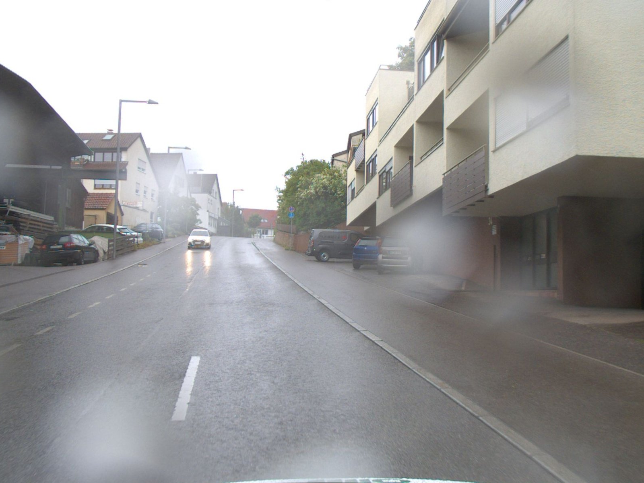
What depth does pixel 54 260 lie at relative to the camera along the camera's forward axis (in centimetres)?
2882

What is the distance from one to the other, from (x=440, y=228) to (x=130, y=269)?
1378 centimetres

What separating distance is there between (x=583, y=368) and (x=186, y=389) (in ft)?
15.2

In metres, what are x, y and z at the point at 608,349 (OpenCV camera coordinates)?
(4.12, 1.48, 9.32)

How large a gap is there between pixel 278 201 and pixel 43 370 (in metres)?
49.7

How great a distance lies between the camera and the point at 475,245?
23056 millimetres

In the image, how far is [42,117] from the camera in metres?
35.7

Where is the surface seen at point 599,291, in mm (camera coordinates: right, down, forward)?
(6876, 1177, 16046)

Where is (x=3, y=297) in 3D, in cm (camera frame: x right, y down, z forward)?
(-766, 128, 1568)

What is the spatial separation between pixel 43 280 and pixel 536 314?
48.8ft

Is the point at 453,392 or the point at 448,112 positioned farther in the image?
the point at 448,112

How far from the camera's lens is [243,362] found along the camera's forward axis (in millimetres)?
8186

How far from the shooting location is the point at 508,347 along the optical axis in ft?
30.5

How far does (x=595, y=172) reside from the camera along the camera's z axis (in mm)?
13160

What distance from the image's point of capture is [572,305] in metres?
15.8

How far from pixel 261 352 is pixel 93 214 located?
4734 cm

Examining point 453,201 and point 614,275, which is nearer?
point 614,275

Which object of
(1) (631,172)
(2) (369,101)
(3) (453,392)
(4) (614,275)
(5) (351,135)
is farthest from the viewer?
(5) (351,135)

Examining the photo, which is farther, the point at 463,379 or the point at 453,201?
the point at 453,201

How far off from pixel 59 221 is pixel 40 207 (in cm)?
297

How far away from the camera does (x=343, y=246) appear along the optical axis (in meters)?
37.7

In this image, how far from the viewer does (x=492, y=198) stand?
54.4ft

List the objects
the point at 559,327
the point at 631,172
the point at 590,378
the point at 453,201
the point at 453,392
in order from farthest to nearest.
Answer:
the point at 453,201, the point at 631,172, the point at 559,327, the point at 590,378, the point at 453,392
